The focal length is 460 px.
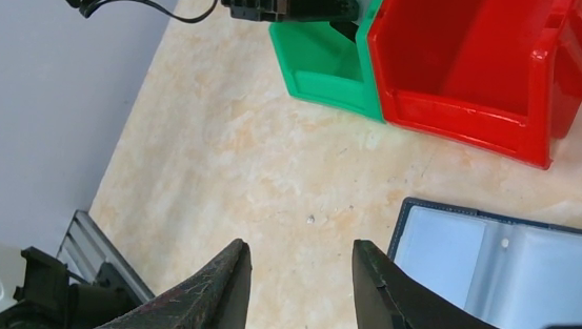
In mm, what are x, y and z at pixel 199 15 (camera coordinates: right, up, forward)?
(-138, 226, 708)

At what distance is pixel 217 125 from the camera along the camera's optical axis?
559 mm

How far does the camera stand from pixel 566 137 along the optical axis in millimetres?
258

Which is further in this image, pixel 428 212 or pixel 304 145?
pixel 304 145

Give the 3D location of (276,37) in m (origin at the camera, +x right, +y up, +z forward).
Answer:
(-0.012, 0.104, 0.379)

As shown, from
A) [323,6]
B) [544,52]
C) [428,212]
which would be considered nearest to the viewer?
[544,52]

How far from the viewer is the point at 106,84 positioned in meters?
0.809

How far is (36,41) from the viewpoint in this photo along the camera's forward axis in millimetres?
736

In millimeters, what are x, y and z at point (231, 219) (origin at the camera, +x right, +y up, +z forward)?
(-62, -57, 477)

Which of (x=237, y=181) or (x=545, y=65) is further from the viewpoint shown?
(x=237, y=181)

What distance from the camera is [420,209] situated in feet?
0.998

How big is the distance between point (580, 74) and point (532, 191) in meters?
0.073

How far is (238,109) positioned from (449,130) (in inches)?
11.91

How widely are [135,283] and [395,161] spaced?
390 mm

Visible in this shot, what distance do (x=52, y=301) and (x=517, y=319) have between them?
0.455m

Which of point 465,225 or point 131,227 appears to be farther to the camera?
point 131,227

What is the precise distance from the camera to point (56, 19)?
74.4 cm

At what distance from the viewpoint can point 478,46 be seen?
31.8 centimetres

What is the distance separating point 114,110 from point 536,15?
71.0cm

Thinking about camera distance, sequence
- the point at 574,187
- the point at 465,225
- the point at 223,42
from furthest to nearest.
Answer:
the point at 223,42 > the point at 465,225 > the point at 574,187

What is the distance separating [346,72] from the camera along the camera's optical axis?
0.414 metres

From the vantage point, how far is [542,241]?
0.243m

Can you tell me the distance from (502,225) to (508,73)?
10.3 cm
